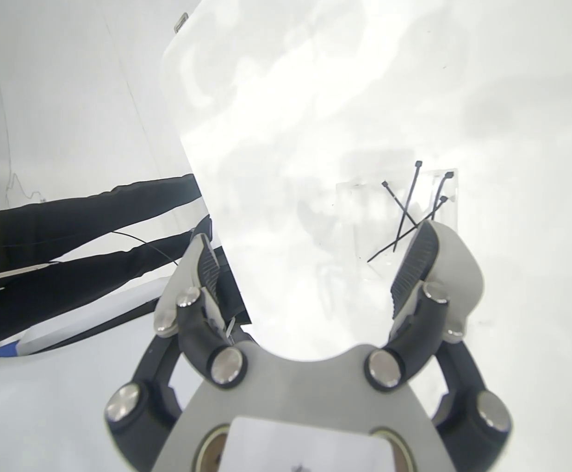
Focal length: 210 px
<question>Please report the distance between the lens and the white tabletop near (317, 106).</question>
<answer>It's roughly 0.208 meters from the lens.</answer>
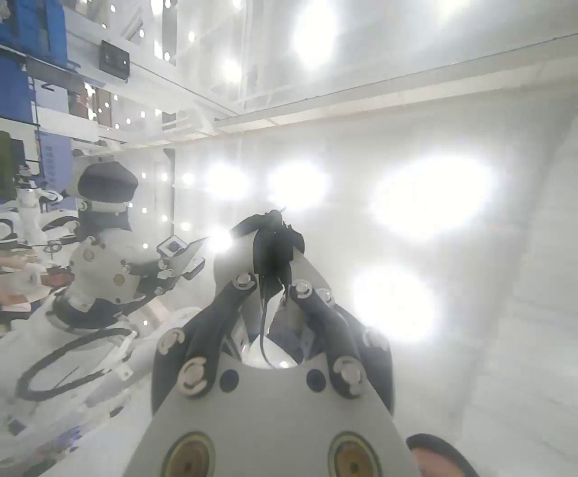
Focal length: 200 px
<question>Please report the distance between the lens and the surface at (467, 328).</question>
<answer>It's roughly 1.917 meters from the lens.</answer>
